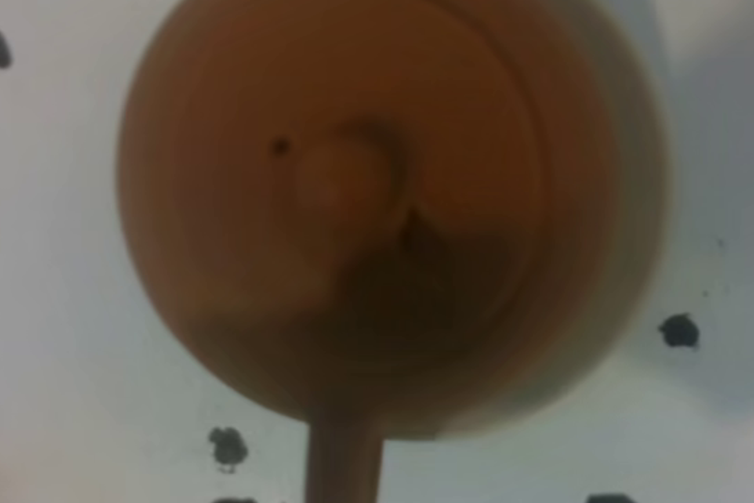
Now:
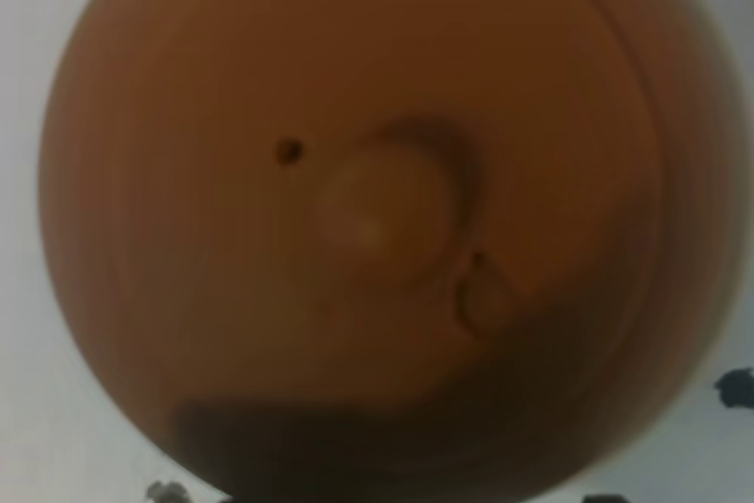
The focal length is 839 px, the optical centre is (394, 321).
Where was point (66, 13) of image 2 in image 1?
[133, 64]
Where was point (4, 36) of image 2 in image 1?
[87, 84]
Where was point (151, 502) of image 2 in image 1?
[213, 444]
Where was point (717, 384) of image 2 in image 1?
[660, 328]
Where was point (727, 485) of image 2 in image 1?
[675, 411]
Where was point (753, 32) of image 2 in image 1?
[669, 41]
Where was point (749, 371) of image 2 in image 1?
[686, 315]
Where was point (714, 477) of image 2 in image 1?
[664, 405]
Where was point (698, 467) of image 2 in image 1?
[650, 397]
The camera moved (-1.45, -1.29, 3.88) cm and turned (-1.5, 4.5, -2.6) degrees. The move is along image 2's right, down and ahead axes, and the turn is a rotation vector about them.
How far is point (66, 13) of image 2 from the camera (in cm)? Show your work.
Same point in image 1: (133, 64)
Lens distortion: small
Corrected for the turn = (133, 64) rotated by (1.5, -4.5, 2.6) degrees = (69, 19)
Disparity in y = 19 − 13 = 6 px, too small to triangulate
Estimated depth ≈ 15.1 cm
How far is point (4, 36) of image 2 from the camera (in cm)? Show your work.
Same point in image 1: (87, 84)
Lens distortion: small
Corrected for the turn = (87, 84) rotated by (1.5, -4.5, 2.6) degrees = (19, 36)
Disparity in x = 19 − 4 = 15 px
Pixels from centre = 19 − 394 = -375 px
Depth = (focal length × move right − pixels from centre × move ahead) / disparity = (839 × (-1.45) − (-375) × 3.88) / 15 = (-1216.55 − (-1455)) / 15 = 238.45 / 15 = 15.9 cm
